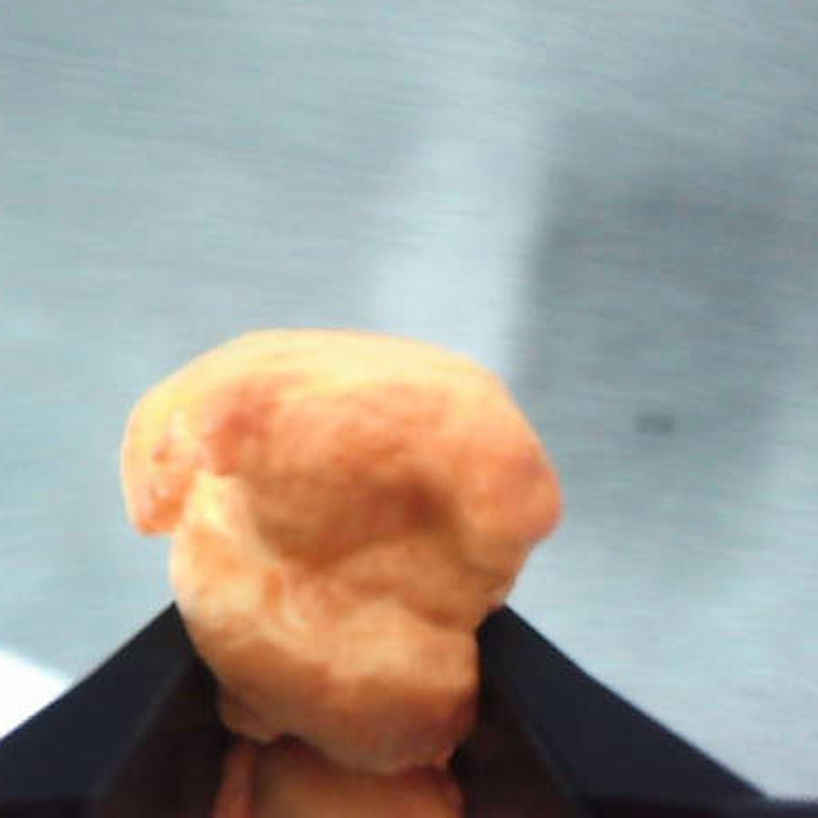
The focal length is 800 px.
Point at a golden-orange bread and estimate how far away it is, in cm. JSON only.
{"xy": [356, 488], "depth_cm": 8.0}
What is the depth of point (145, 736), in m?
0.076
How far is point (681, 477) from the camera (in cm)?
19.8
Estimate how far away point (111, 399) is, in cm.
25.6
